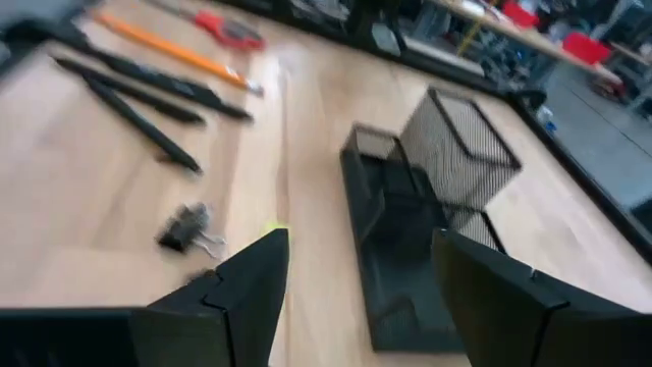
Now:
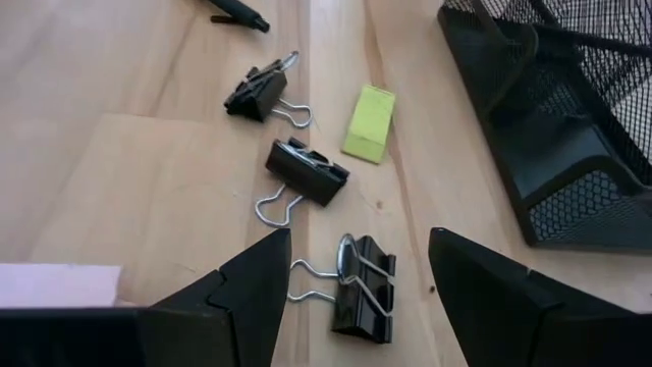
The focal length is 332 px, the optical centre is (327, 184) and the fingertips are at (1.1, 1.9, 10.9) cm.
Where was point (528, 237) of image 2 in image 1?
[375, 343]
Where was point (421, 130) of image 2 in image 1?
[309, 258]
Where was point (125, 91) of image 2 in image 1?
[77, 224]
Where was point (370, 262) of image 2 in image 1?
out of view
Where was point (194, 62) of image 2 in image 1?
[137, 198]
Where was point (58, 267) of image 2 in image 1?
out of view
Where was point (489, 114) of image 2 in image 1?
[360, 246]
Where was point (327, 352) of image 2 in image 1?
out of view
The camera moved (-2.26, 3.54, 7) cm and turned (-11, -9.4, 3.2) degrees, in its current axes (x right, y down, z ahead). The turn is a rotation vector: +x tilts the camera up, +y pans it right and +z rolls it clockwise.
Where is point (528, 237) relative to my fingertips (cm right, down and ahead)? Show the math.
Same point in image 1: (375, 343)
Lens distortion: small
With the camera's turn undone = (375, 343) rotated by (11, 9.4, -3.2) degrees = (434, 271)
Parallax in x = 434 − 528 = -94 px
Pixels from centre = 434 − 327 = 107 px
Depth = (focal length × move right − pixels from centre × move ahead) ÷ parallax = (332 × (-2.26) − 107 × 7) ÷ (-94) = (-750.32 − 749) ÷ (-94) = -1499.32 ÷ (-94) = 16.0 cm
Right of the camera = (x − centre x) × depth ÷ focal length = (528 − 327) × 16.0 ÷ 332 = 9.7 cm
Down from the camera = (y − centre y) × depth ÷ focal length = (237 − 184) × 16.0 ÷ 332 = 2.6 cm
From the fingertips = (right, down, depth) − fingertips = (9.7, 2.6, 16.0) − (1.1, 1.9, 10.9) = (8.6, 0.7, 5.1) cm
Would the fingertips close on that exact spot? no
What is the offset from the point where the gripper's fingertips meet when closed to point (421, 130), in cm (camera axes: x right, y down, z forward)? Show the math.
Same point in image 1: (309, 258)
Lens distortion: small
With the camera's turn undone = (309, 258) rotated by (11, 9.4, -3.2) degrees = (366, 193)
Parallax in y = 193 − 130 = 63 px
Pixels from centre = 193 − 184 = 9 px
Depth = (focal length × move down − pixels from centre × move ahead) ÷ parallax = (332 × 3.54 − 9 × 7) ÷ 63 = (1175.28 − 63) ÷ 63 = 1112.28 ÷ 63 = 17.7 cm
Right of the camera = (x − centre x) × depth ÷ focal length = (421 − 327) × 17.7 ÷ 332 = 5.0 cm
Down from the camera = (y − centre y) × depth ÷ focal length = (130 − 184) × 17.7 ÷ 332 = -2.9 cm
From the fingertips = (right, down, depth) − fingertips = (5.0, -2.9, 17.7) − (1.1, 1.9, 10.9) = (3.9, -4.8, 6.8) cm
Would the fingertips close on that exact spot? no
